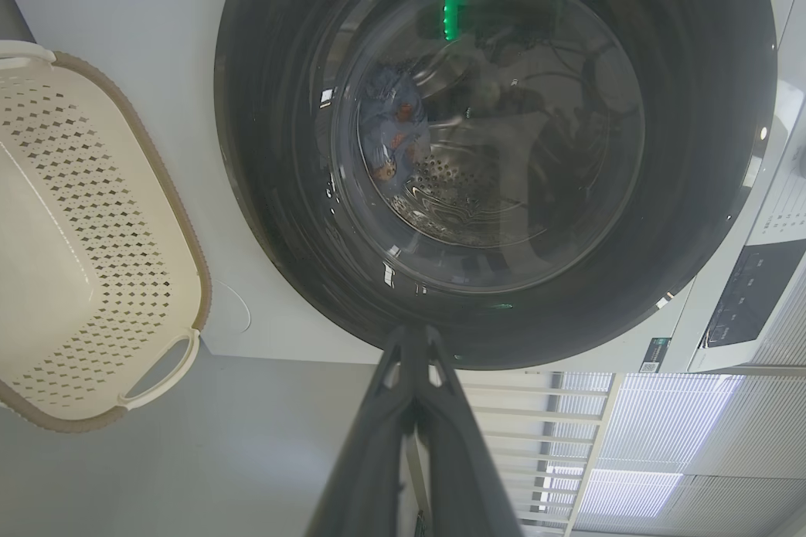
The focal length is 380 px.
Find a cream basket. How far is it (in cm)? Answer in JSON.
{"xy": [69, 276], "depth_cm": 41.3}
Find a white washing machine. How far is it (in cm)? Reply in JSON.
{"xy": [619, 273], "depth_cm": 37.5}
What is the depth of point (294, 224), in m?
0.377
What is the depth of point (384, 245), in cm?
43.3
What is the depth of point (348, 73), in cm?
33.7
